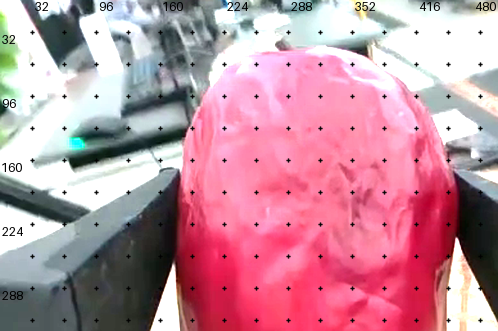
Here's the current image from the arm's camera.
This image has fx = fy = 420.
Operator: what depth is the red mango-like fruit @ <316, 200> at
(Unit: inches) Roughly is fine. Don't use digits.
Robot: Three inches.
